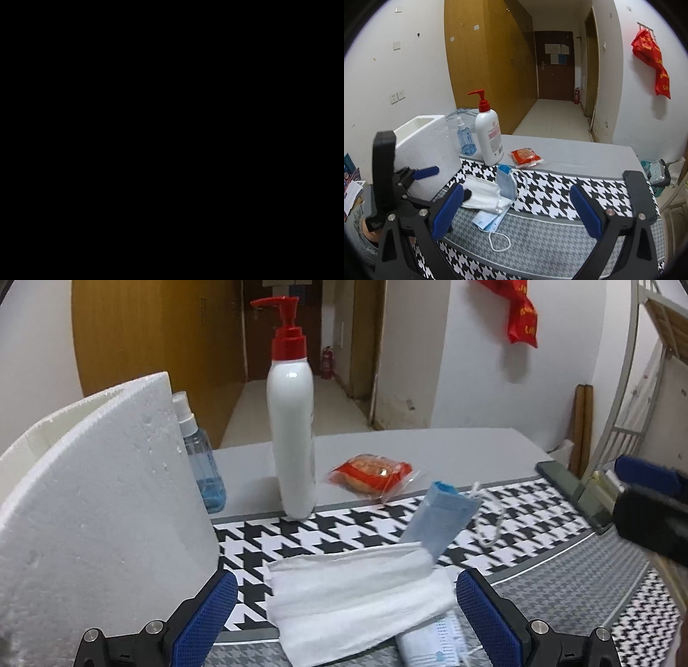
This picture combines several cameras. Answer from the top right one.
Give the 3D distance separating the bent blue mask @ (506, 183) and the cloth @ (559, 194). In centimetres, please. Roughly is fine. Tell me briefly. 12 centimetres or so.
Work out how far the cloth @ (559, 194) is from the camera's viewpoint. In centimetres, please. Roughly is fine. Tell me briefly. Somewhere near 26 centimetres.
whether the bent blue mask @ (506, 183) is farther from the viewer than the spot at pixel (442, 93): Nope.
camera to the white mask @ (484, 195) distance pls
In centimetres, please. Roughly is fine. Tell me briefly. About 24 centimetres from the camera.
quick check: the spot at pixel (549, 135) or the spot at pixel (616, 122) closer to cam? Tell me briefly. The spot at pixel (616, 122).
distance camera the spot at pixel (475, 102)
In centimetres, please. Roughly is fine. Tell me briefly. Estimated at 144 centimetres.
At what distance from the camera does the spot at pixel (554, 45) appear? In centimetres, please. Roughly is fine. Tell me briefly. Somewhere near 258 centimetres.
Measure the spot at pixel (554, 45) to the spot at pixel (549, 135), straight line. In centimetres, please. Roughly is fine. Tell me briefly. Looks like 260 centimetres.
